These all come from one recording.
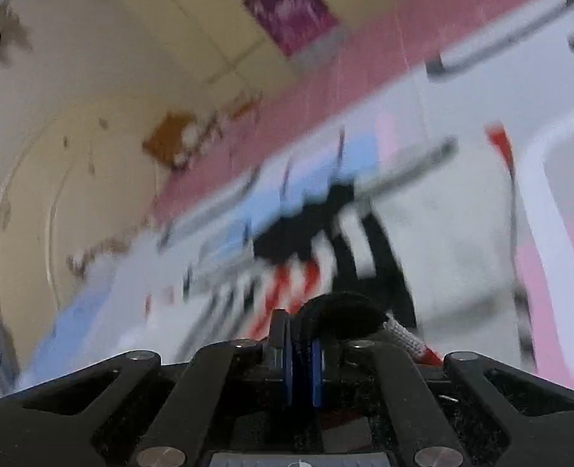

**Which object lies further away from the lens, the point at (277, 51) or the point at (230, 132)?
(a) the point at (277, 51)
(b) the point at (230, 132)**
a

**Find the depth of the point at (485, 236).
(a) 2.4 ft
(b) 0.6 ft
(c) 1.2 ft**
c

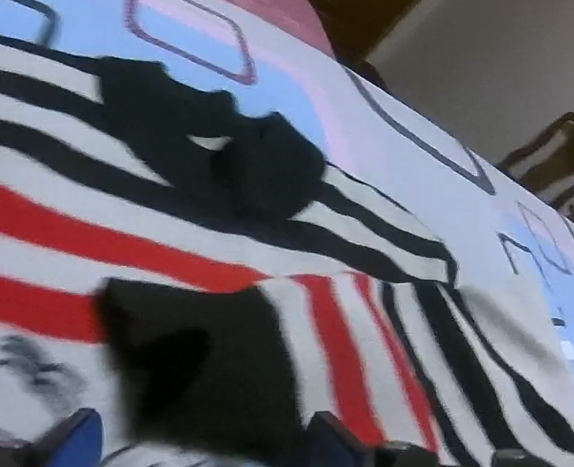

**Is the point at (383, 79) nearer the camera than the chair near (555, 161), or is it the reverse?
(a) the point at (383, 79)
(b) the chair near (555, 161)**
b

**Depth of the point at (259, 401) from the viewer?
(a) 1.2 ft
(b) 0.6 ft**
b

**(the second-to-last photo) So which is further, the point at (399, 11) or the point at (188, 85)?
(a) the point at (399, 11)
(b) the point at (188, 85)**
b

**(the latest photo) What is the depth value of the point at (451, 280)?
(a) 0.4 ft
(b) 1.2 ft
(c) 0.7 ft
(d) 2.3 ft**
b

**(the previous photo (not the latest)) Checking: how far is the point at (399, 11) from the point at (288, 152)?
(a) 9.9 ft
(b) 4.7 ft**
b

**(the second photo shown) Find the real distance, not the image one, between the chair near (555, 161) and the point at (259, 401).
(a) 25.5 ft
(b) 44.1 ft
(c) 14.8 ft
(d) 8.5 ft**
d

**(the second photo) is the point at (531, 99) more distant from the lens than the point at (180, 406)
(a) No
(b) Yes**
b

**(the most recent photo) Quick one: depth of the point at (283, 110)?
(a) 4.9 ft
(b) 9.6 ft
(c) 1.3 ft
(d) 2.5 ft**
c

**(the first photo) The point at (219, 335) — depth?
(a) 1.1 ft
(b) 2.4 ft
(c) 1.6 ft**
c

